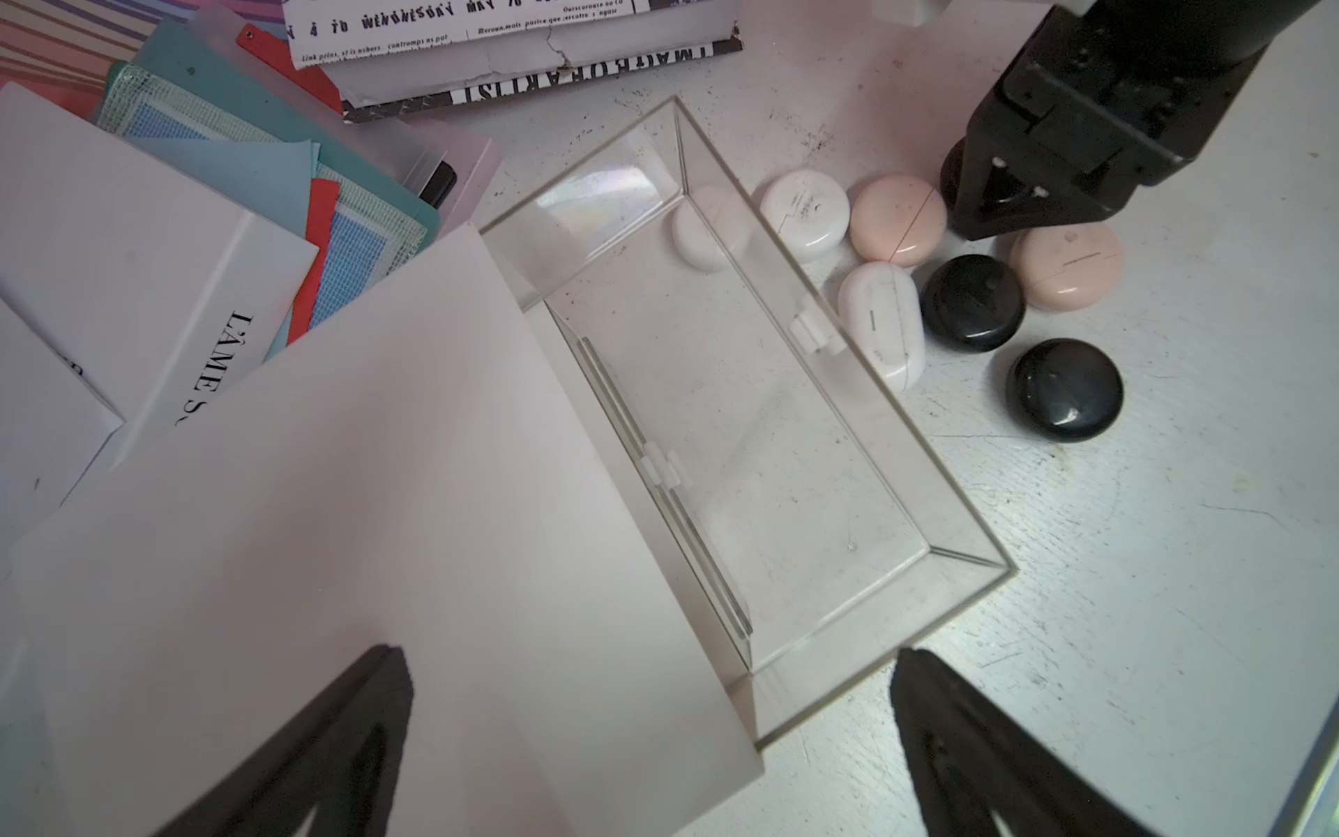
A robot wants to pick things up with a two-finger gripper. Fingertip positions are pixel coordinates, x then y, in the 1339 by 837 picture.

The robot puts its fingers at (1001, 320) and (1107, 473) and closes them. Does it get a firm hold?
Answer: No

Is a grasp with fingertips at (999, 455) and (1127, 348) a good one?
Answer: Yes

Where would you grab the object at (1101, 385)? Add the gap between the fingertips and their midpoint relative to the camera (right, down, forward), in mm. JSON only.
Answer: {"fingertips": [[964, 398], [1140, 368]], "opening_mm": 86, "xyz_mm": [195, -13, 240]}

